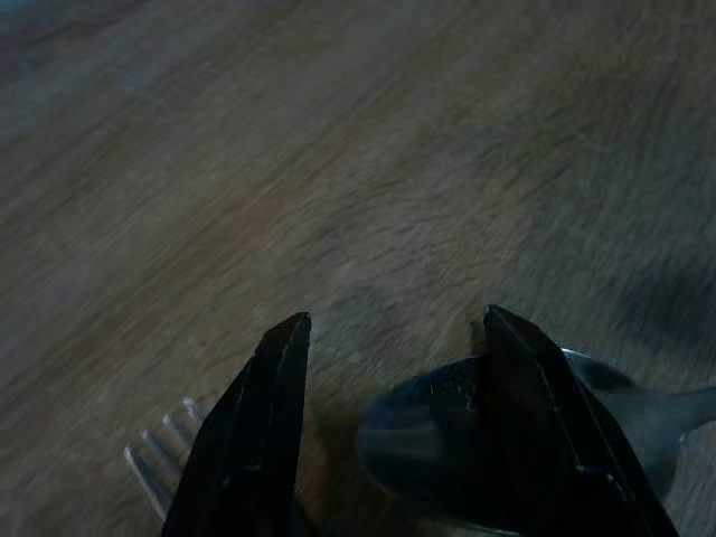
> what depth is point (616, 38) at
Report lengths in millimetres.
176 mm
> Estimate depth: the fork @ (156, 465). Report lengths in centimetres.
11.4 cm
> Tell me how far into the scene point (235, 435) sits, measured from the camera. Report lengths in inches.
2.8 in
